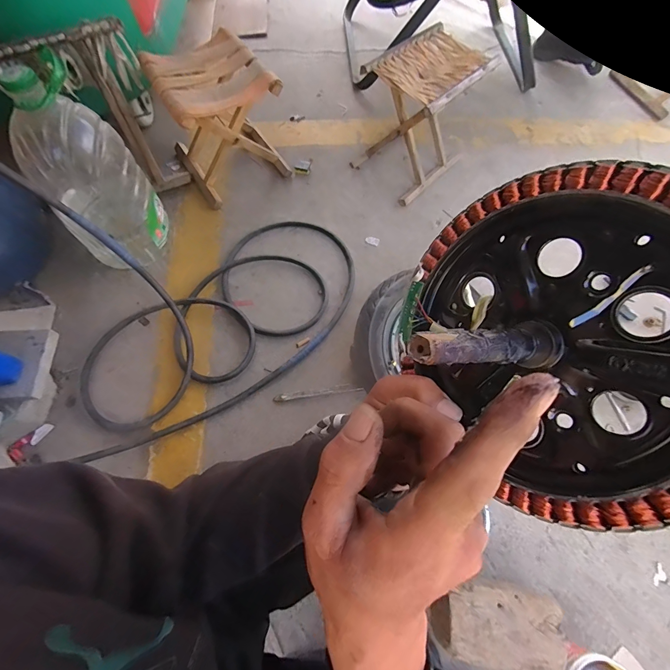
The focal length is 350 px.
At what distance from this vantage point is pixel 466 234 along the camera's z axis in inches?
9.17

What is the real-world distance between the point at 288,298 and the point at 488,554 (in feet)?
2.380

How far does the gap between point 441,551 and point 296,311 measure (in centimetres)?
79.8

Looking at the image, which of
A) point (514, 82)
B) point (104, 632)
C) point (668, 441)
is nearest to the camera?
point (668, 441)

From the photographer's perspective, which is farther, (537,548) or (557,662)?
(537,548)

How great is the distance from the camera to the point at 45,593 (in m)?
0.191

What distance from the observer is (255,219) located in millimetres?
1022

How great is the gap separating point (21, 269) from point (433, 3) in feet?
4.565

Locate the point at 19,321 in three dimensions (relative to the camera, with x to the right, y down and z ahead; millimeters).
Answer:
(-793, -34, 871)

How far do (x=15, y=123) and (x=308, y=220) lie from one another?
0.654m

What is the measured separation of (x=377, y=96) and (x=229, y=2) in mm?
909

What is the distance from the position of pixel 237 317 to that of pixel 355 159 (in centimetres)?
65.2

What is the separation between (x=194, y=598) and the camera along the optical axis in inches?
12.40

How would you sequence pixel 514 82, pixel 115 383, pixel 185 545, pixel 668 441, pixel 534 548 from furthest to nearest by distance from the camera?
pixel 514 82, pixel 115 383, pixel 534 548, pixel 185 545, pixel 668 441

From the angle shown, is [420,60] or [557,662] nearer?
[557,662]

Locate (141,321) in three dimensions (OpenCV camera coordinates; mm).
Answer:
(-483, -34, 869)

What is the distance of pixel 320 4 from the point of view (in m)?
1.562

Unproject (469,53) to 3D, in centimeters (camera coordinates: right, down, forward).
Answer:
(36.1, -75.3, 93.1)

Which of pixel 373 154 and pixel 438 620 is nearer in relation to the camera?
pixel 438 620

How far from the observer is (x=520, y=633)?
1.843 ft

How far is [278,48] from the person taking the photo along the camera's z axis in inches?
53.88

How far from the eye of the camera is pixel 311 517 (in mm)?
163

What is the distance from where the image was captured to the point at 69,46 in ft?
2.649
